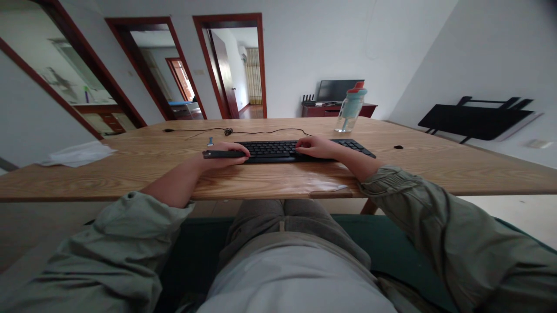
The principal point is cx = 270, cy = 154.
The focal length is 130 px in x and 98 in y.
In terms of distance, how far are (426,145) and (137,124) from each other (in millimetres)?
3498

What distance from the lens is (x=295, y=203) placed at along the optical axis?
0.596m

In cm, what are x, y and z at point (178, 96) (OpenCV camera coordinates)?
(-384.2, -323.4, 563.3)

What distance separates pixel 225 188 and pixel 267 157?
0.159 meters

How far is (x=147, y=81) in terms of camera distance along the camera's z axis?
221.4 centimetres

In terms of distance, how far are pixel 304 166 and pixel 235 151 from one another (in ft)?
0.613

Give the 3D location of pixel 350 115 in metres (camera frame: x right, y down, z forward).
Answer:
(0.334, -0.218, 0.557)

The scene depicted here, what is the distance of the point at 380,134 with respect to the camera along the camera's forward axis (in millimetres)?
577

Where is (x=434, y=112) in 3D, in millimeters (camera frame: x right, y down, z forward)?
(2292, -776, 1862)

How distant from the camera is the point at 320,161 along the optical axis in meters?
0.380

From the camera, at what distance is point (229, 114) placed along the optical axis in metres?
2.730

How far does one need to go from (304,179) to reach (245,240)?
0.279 meters

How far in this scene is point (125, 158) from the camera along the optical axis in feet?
1.381

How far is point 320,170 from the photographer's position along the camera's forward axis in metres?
0.343

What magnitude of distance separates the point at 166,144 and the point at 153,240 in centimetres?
44.9

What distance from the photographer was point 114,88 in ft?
5.958

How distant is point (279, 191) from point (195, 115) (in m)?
5.493

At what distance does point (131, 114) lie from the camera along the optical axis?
84.64 inches
